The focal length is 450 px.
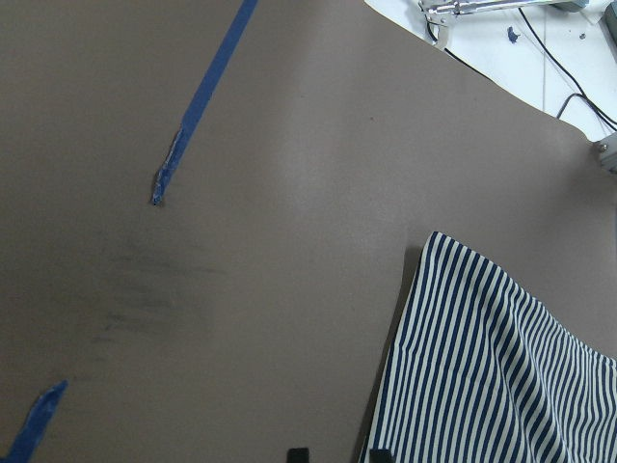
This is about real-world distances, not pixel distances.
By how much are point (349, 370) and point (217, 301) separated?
0.302ft

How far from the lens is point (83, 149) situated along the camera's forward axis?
0.848 ft

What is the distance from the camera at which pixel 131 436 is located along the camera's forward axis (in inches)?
8.69

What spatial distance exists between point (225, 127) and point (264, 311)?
0.12 m

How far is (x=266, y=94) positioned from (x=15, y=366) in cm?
22.5

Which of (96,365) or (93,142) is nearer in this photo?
(96,365)

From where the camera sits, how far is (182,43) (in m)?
0.31

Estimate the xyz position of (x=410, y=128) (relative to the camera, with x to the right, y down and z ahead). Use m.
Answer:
(0.083, -0.086, 0.368)

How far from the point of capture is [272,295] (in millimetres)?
274

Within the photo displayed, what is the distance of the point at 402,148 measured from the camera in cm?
35.7

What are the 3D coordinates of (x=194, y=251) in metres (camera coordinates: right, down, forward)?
(-0.067, 0.010, 0.264)

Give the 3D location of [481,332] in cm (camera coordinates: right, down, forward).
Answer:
(12.3, 7.0, 32.0)

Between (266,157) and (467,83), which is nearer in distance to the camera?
(266,157)

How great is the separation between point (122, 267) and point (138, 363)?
5.2cm

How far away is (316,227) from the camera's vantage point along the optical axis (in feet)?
0.99

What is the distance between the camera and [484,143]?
39.8 cm

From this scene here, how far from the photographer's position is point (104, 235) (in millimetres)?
247

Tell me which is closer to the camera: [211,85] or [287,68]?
[211,85]

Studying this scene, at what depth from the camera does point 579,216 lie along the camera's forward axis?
1.366 ft

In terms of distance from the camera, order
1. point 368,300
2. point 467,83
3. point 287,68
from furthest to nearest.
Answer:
point 467,83 > point 287,68 > point 368,300

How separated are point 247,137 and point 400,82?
0.512 ft

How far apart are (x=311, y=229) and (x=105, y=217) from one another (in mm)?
126

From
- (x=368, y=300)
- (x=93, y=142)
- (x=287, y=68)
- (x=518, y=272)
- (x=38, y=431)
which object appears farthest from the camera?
(x=518, y=272)
